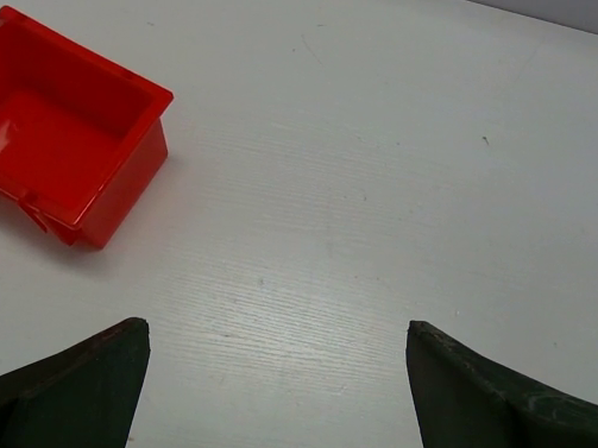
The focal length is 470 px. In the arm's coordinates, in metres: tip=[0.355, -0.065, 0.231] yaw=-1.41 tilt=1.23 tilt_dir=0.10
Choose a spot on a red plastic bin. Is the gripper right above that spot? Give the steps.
Red plastic bin: at (37, 121)
Going straight down, the gripper lands at: (238, 393)
Gap right in the picture ≈ -0.180 m
Gap up in the picture ≈ 0.221 m
Picture right, in the arm's axes = (cos(yaw), sin(yaw)) = (cos(-1.41), sin(-1.41)) = (0.160, -0.987)
Picture up, in the arm's axes = (-sin(yaw), cos(yaw)) = (0.987, 0.160)
Move = gap right * picture right + gap up * picture up = -0.180 * (0.160, -0.987) + 0.221 * (0.987, 0.160) = (0.189, 0.213) m
New position = tip + move = (0.355, -0.065) + (0.189, 0.213) = (0.544, 0.148) m
Distance to move = sqrt(0.189^2 + 0.213^2) = 0.285 m
Lined up (within 0.02 m)? 0.285 >= 0.02, so no
